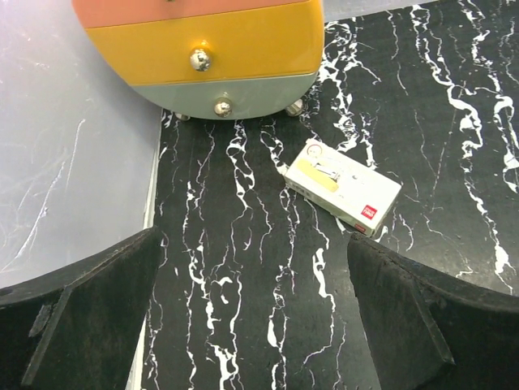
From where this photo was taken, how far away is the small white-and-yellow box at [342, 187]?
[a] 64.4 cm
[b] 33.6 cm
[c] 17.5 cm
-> b
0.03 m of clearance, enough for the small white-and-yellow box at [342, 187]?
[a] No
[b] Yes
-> a
